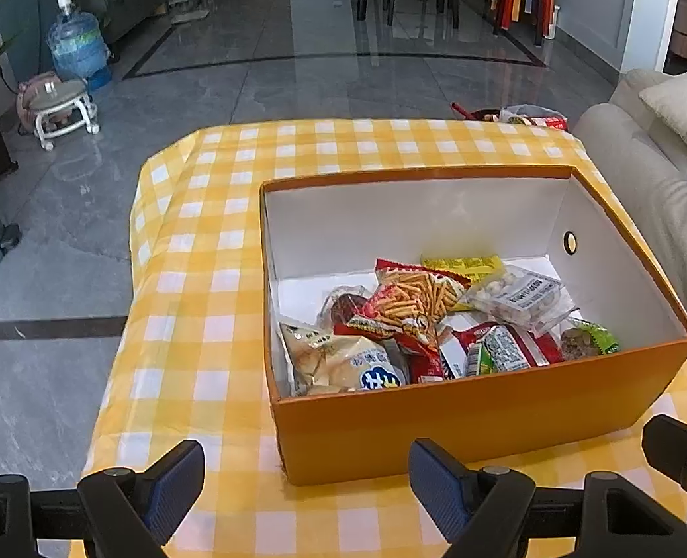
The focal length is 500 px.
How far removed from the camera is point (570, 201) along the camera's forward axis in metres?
0.44

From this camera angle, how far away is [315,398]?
24.9cm

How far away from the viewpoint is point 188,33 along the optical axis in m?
2.65

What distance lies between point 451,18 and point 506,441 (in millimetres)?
2960

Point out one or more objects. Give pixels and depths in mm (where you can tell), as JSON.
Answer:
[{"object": "pale soft bread packet", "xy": [343, 362], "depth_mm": 336}, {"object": "yellow-and-white checked worktop", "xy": [198, 352], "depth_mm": 412}, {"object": "flat yellow packet", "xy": [462, 267]}]

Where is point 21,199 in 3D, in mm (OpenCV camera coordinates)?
(-1053, -292, 1375)

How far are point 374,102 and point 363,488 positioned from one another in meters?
1.65

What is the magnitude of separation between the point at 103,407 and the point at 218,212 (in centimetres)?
26.7

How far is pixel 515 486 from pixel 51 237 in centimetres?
141.5

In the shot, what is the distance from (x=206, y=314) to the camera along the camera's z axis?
445mm

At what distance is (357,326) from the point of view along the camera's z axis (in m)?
0.36

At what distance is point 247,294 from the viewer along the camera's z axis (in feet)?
1.53

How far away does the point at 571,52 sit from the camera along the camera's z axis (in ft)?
7.92

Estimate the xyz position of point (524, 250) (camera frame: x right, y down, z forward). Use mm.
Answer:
(188, -32, 492)

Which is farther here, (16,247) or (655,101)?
(16,247)

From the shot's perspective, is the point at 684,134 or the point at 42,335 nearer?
the point at 684,134

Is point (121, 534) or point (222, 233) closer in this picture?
point (121, 534)

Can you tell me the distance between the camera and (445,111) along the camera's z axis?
1728 millimetres
